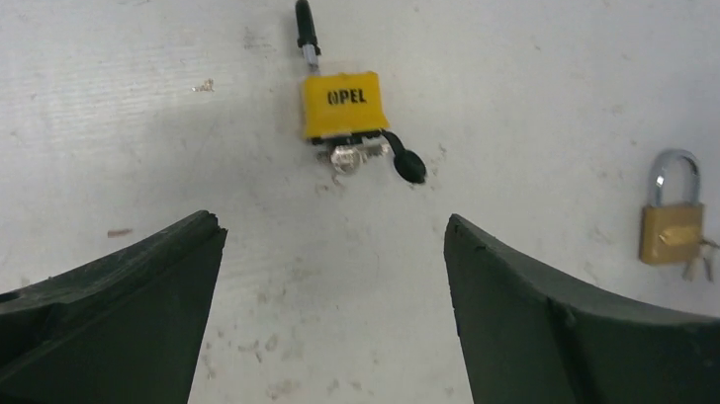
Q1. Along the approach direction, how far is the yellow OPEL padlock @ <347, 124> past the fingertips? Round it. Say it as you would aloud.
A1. nine centimetres

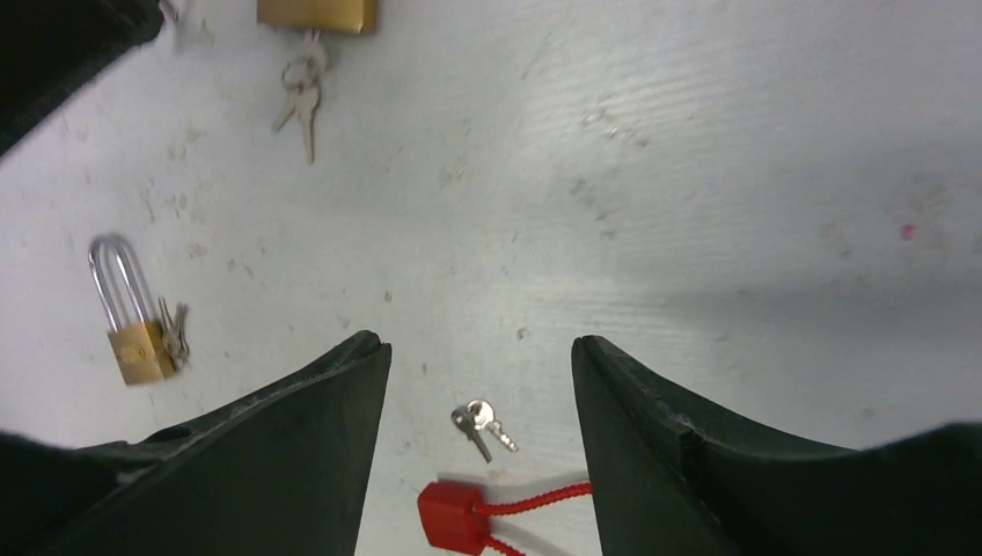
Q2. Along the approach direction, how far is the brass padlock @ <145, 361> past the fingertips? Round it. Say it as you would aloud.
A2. eleven centimetres

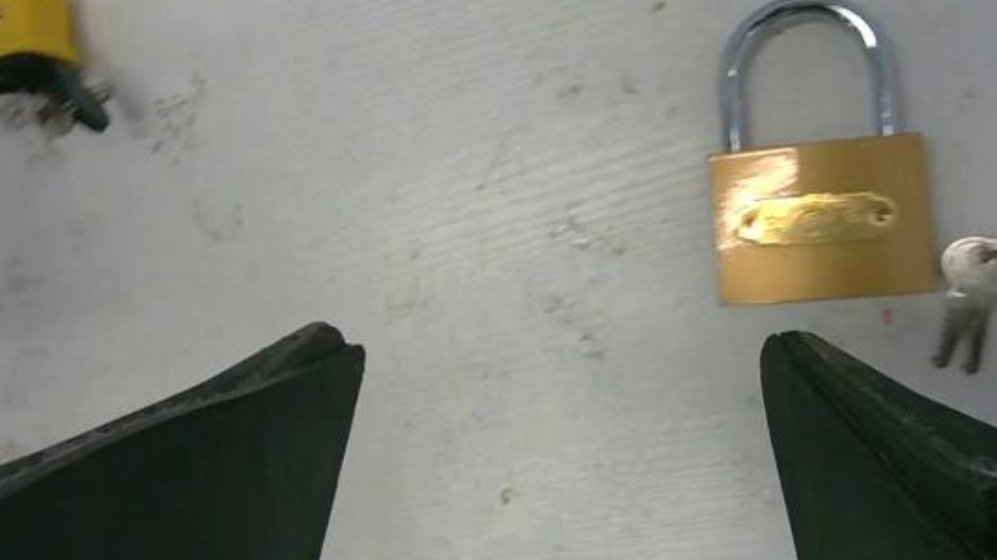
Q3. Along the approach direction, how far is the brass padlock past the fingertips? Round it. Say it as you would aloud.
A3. nine centimetres

